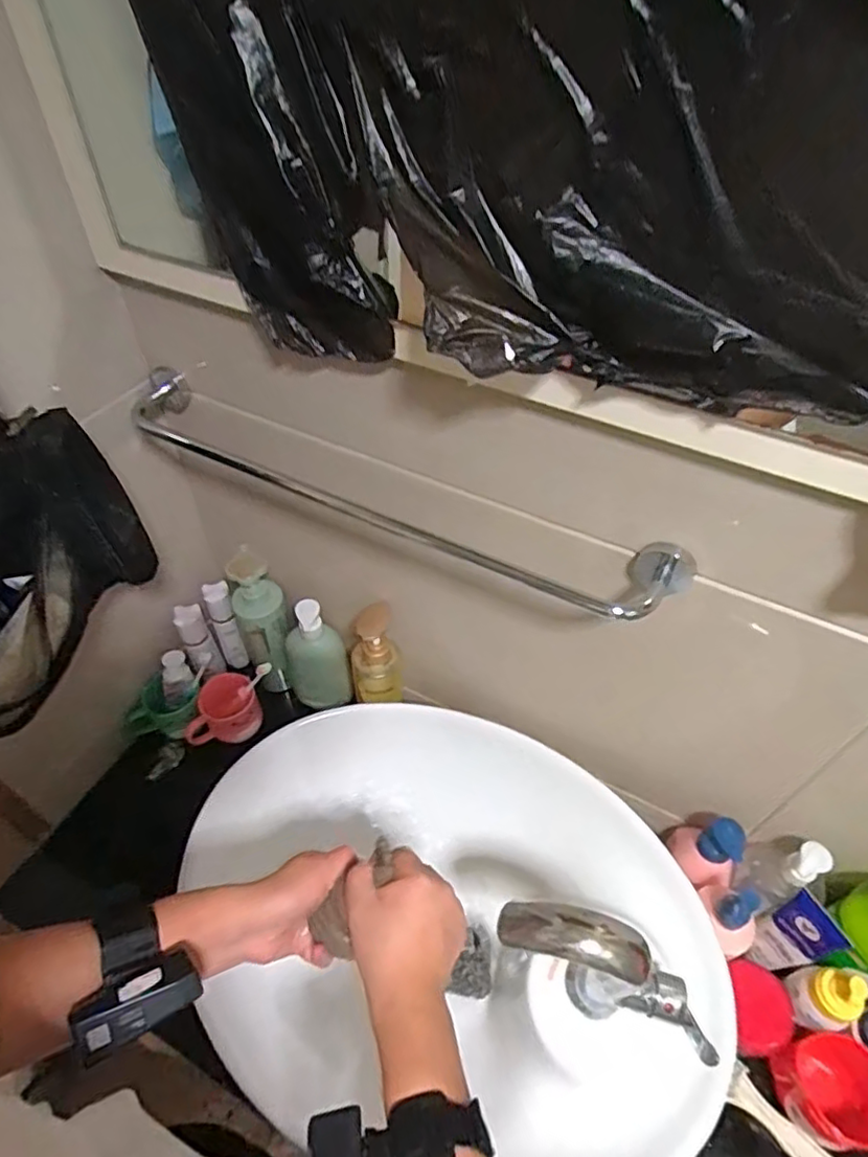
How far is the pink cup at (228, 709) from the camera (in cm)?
87.8
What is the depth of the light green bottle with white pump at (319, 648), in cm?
86.9
